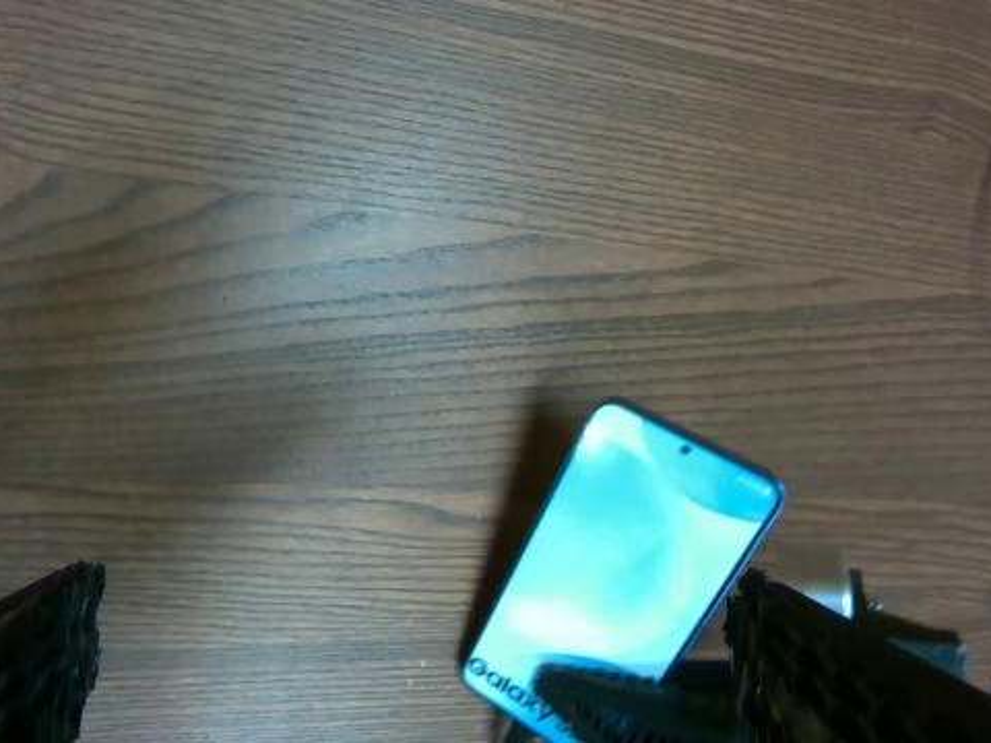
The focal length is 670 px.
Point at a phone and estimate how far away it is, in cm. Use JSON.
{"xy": [661, 508], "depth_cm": 26.0}
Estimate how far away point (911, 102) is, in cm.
34.5
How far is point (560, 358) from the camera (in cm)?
31.3
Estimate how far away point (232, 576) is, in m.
0.287
